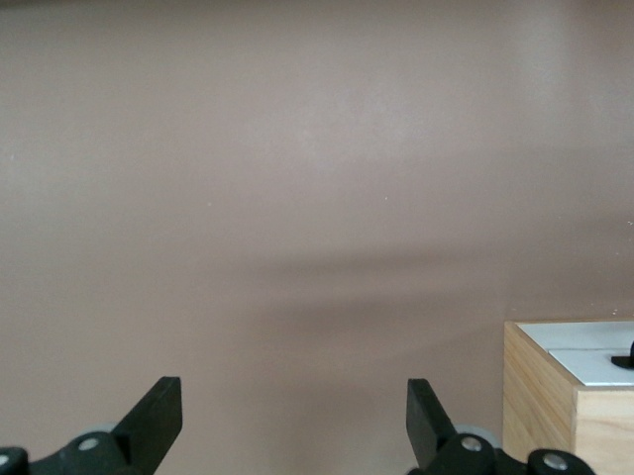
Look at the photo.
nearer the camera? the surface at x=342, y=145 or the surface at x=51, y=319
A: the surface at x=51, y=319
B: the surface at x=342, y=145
B
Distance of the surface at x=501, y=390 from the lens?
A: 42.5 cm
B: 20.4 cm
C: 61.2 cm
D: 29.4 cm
C
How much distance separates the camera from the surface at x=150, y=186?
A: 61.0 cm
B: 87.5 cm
A
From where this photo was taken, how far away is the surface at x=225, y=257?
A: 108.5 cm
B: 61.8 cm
B
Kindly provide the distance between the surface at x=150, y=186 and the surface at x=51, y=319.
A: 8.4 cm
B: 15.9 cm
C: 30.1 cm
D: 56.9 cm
C
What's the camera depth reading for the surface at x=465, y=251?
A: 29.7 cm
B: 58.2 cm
B
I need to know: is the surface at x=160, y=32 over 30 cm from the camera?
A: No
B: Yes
B
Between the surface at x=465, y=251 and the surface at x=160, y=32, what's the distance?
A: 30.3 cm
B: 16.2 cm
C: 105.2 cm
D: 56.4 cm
D
